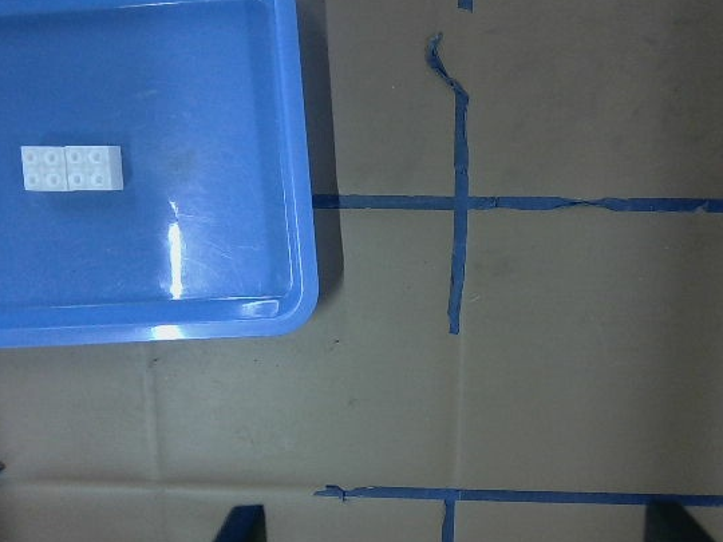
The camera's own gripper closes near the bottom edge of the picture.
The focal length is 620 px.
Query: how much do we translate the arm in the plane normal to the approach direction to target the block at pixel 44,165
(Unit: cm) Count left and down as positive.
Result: [+27.4, -12.3]
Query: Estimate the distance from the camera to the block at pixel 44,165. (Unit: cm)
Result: 44.5
